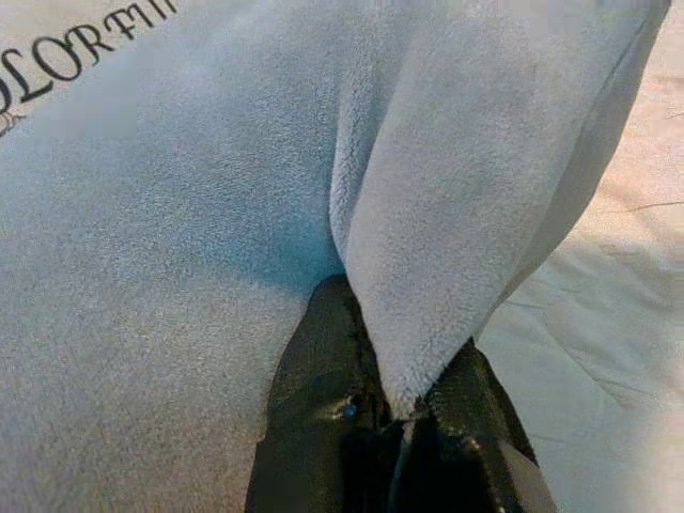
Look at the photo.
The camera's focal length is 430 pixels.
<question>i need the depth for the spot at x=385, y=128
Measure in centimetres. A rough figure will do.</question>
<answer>9 cm</answer>
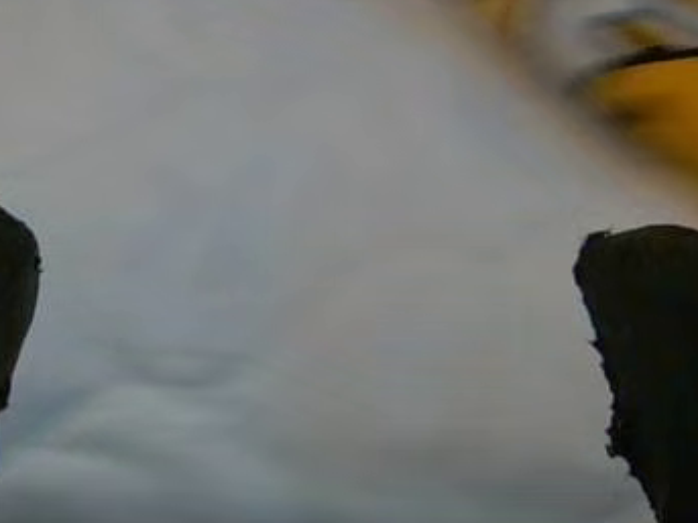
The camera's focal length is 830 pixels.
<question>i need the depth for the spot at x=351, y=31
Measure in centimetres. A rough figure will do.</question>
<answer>36 cm</answer>
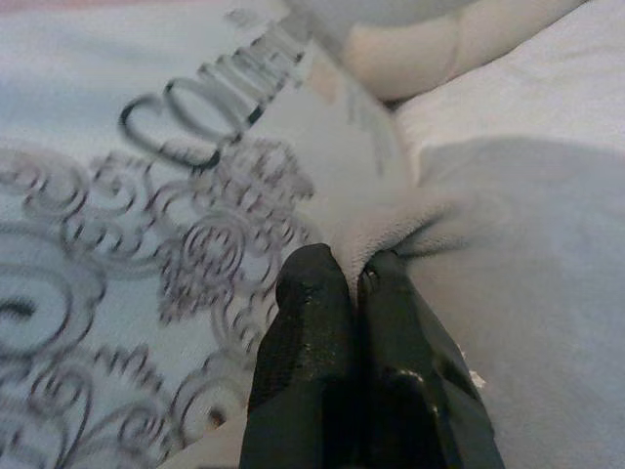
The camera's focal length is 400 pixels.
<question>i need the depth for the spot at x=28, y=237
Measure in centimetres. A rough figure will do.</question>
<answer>13 cm</answer>
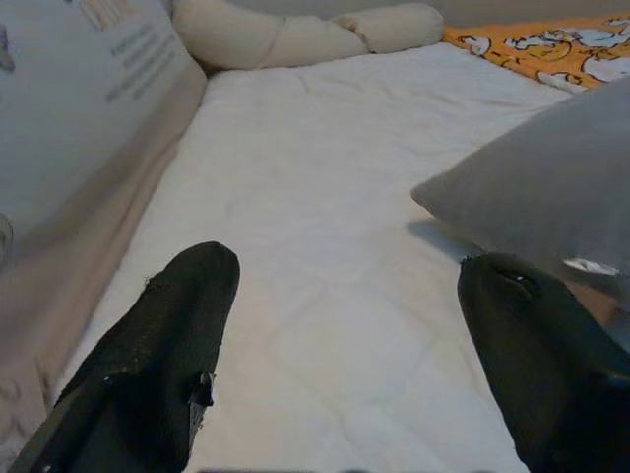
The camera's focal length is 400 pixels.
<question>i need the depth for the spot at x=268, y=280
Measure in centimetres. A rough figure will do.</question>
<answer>41 cm</answer>
